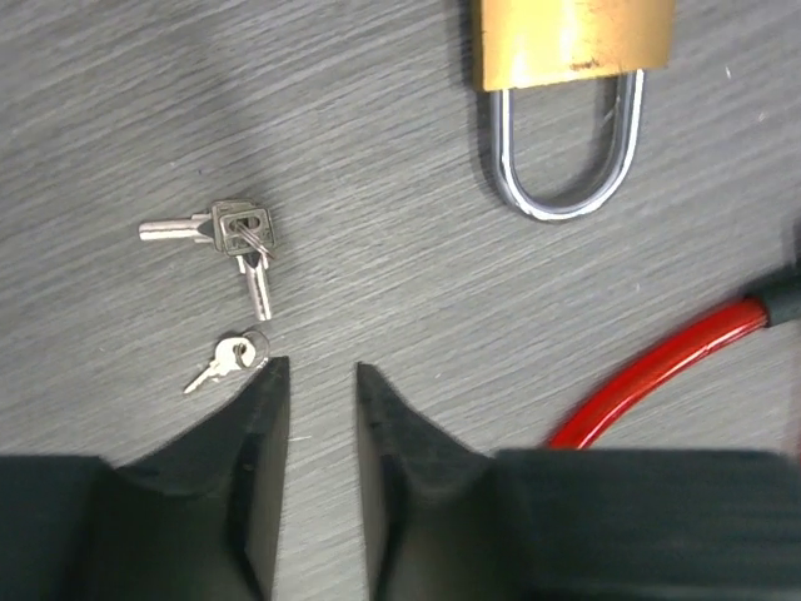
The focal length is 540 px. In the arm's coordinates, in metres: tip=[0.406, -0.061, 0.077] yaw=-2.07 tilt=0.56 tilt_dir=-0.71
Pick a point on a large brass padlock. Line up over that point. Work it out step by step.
Large brass padlock: at (548, 40)
Going straight down, the gripper lands at: (298, 298)
Offset right in the picture ≈ 0.079 m
Offset up in the picture ≈ 0.090 m
Picture right, in the arm's axes = (cos(yaw), sin(yaw)) = (cos(-2.07), sin(-2.07)) = (-0.479, -0.878)
Picture up, in the arm's axes = (-sin(yaw), cos(yaw)) = (0.878, -0.479)
Move = offset right × picture right + offset up × picture up = 0.079 × (-0.479, -0.878) + 0.090 × (0.878, -0.479) = (0.041, -0.112) m
Goal = tip + move = (0.406, -0.061) + (0.041, -0.112) = (0.447, -0.173) m
Distance to move = √(0.041² + (-0.112)²) = 0.119 m
Lined up before moving (within 0.02 m)? 0.119 ≥ 0.02, so no
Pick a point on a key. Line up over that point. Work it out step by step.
Key: at (253, 262)
Going straight down, the gripper lands at: (298, 298)
Offset right in the picture ≈ -0.016 m
Offset up in the picture ≈ 0.016 m
Picture right, in the arm's axes = (cos(yaw), sin(yaw)) = (cos(-2.07), sin(-2.07)) = (-0.479, -0.878)
Picture up, in the arm's axes = (-sin(yaw), cos(yaw)) = (0.878, -0.479)
Move = offset right × picture right + offset up × picture up = -0.016 × (-0.479, -0.878) + 0.016 × (0.878, -0.479) = (0.022, 0.006) m
Goal = tip + move = (0.406, -0.061) + (0.022, 0.006) = (0.428, -0.055) m
Distance to move = √(0.022² + 0.006²) = 0.023 m
Lined up before moving (within 0.02 m)? 0.023 ≥ 0.02, so no
